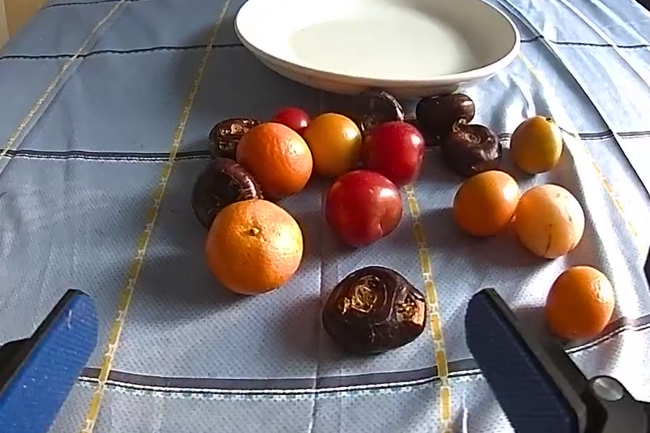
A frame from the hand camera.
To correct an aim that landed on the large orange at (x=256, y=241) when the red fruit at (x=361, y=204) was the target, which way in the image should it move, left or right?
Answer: Right
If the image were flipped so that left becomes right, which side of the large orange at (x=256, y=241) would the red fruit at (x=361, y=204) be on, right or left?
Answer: Left
